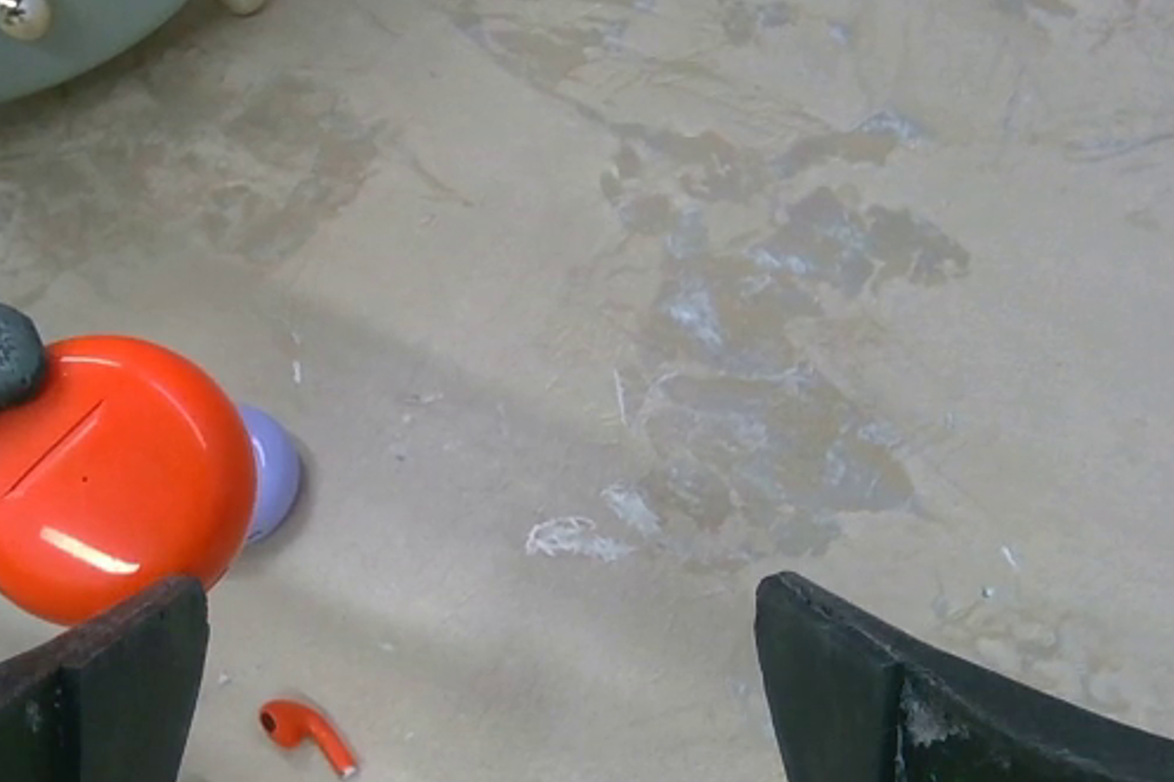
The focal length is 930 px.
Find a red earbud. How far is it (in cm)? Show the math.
Position in the image: (289, 719)
Edges: (261, 709), (355, 758)
Apparent span = sqrt((355 - 261)^2 + (758 - 709)^2) = 106 px
Actual span ≈ 3.1 cm
Distance from the camera = focal length * actual span / apparent span = 930 * 3.1 / 106 = 27.2 cm
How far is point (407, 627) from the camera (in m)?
0.288
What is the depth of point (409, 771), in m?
0.272
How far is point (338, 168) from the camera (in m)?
0.361
